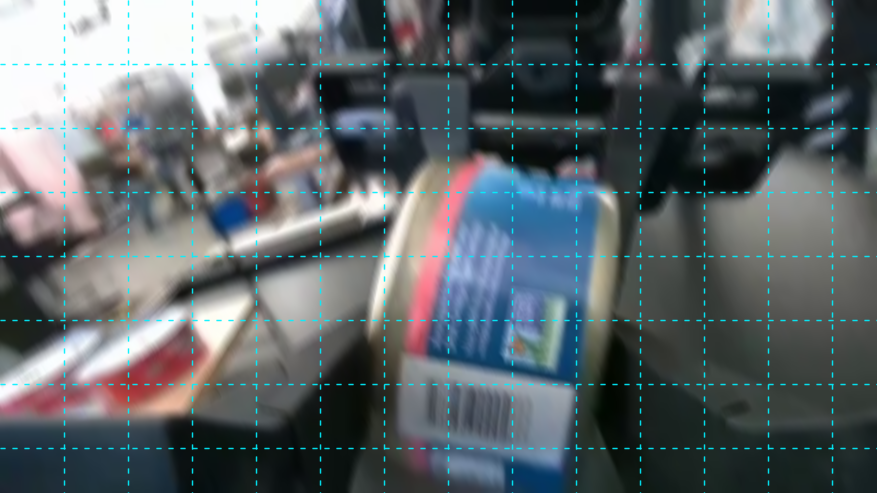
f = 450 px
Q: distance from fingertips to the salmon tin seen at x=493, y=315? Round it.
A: about 3 cm
